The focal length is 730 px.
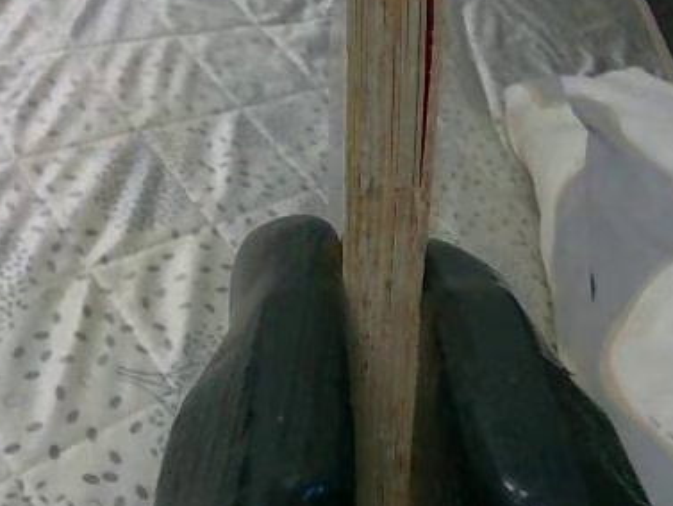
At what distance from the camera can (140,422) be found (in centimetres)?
41.4

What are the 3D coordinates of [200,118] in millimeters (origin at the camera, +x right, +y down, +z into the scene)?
(-109, -108, 580)

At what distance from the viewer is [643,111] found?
1.980ft

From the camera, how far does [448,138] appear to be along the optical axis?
0.700 m

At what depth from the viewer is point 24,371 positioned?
0.406m

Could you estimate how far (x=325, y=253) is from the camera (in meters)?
0.086

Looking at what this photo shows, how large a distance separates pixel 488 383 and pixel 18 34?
59.2 cm

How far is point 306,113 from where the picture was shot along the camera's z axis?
2.085 ft

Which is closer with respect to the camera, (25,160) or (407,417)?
(407,417)

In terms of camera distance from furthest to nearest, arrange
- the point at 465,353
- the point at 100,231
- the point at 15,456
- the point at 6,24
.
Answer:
the point at 6,24 > the point at 100,231 > the point at 15,456 > the point at 465,353

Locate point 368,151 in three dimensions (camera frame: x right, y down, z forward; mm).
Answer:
(4, -11, 78)

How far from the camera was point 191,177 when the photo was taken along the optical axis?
1.769ft

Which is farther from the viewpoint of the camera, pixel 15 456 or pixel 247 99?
pixel 247 99

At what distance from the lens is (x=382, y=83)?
0.253ft

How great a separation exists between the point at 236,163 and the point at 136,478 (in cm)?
25.9

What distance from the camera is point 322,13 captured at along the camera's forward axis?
2.440 feet

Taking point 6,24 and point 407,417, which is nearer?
point 407,417

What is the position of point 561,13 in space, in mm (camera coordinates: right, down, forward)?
(299, -318, 954)

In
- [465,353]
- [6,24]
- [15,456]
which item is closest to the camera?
[465,353]

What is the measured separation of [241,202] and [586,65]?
0.551 metres

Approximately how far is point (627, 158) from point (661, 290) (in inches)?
5.31

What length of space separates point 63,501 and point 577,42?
0.810 metres
